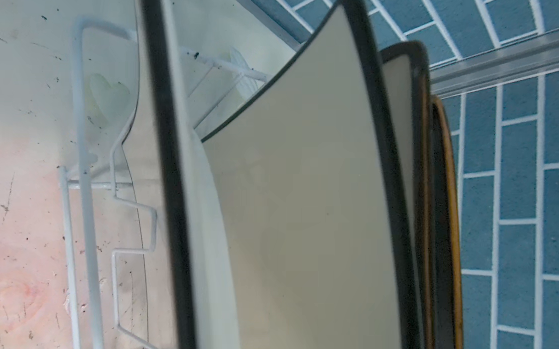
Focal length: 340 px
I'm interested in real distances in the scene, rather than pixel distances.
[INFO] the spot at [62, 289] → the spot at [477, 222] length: 52.0 cm
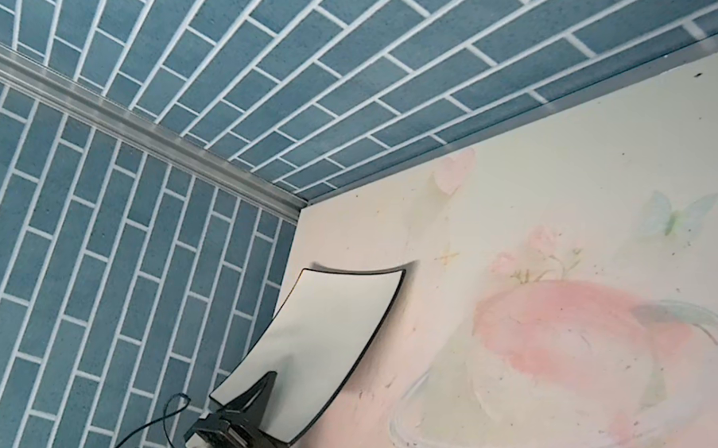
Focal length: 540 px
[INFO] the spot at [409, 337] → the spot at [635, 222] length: 21.8 cm
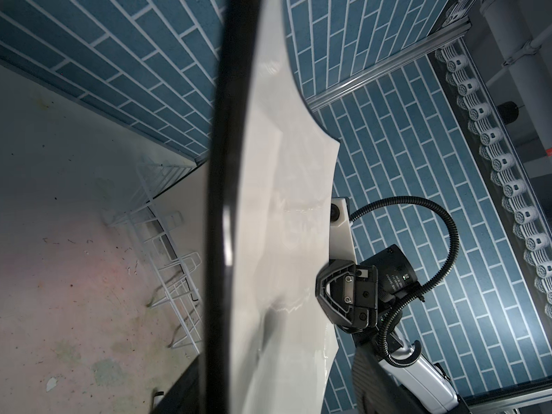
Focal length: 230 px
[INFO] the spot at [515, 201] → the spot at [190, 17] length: 94.4 cm
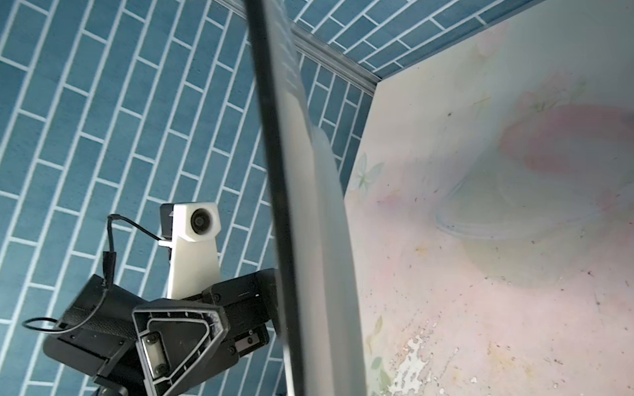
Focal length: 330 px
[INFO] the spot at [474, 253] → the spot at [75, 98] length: 68.1 cm
